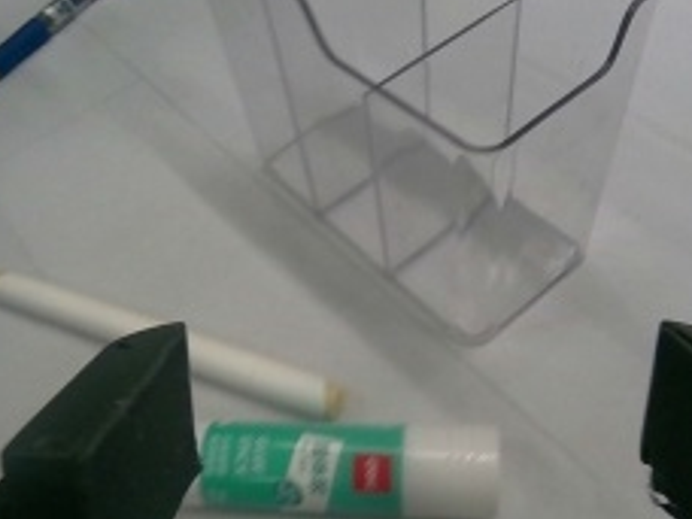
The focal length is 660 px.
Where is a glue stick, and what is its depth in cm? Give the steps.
Position in the image: (362, 471)
Edge pixels: (343, 515), (345, 427)
Size in pixels = √((345 − 343)² + (515 − 427)²) = 88 px
Real size ≈ 2.4 cm
Distance = focal length × real size ÷ size in pixels = 660 × 2.4 ÷ 88 = 18.0 cm
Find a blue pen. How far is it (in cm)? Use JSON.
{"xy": [31, 28], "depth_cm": 34.2}
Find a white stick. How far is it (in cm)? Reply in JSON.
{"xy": [238, 368], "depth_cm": 21.4}
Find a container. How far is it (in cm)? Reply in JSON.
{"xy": [435, 77], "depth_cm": 28.8}
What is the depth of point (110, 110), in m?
0.31
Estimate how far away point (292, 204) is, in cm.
26.4
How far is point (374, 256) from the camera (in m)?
0.24
